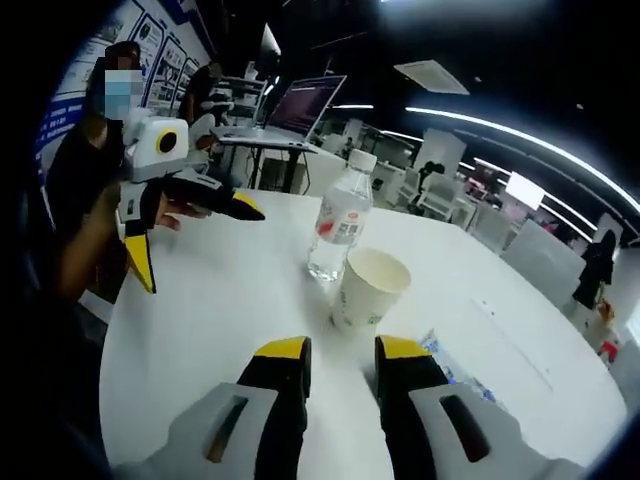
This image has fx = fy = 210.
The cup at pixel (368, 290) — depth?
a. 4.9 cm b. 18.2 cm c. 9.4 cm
b. 18.2 cm
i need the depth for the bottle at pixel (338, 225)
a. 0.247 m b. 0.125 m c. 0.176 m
a. 0.247 m
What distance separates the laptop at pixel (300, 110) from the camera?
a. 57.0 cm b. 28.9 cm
a. 57.0 cm
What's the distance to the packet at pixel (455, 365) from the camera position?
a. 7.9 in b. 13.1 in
a. 7.9 in
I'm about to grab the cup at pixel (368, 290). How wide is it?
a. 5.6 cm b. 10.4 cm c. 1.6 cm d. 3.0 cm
a. 5.6 cm
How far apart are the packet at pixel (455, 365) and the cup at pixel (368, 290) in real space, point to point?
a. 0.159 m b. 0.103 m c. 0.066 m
a. 0.159 m
